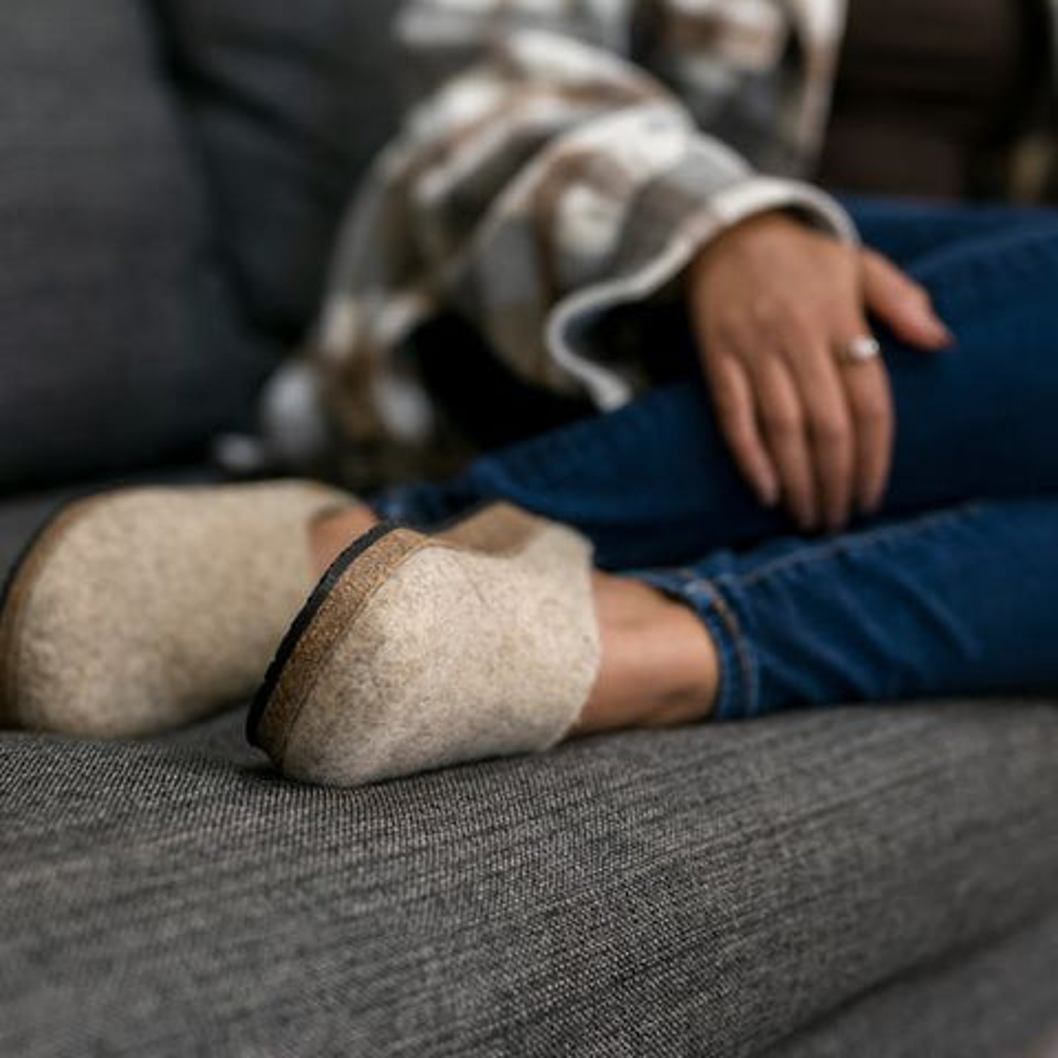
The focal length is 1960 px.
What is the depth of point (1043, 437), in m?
1.006
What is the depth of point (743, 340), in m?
0.995
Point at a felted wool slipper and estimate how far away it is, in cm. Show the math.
Pixel: (433, 651)
Edges: (252, 739), (587, 580)
Size in pixels = sqrt((587 - 252)^2 + (739 - 580)^2) = 371 px
True size: about 15.0 cm
Depth = focal length * true size / size in pixels = 1960 * 15.0 / 371 = 79.2 cm
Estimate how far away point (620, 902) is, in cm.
78.9
